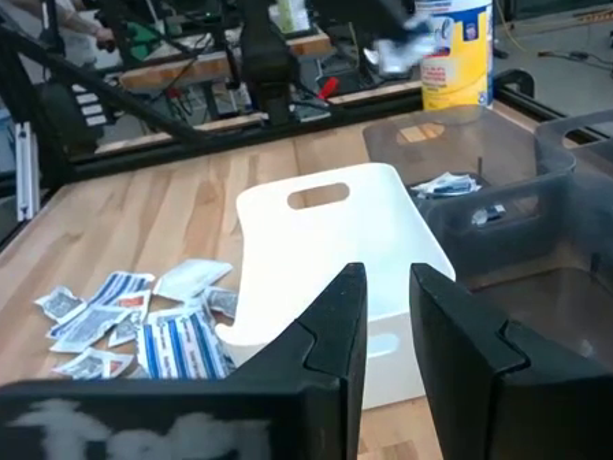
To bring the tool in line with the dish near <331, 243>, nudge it left.
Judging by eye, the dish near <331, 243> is 421 millimeters from the camera.
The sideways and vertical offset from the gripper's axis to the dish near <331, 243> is 34 millimeters left and 120 millimeters down.
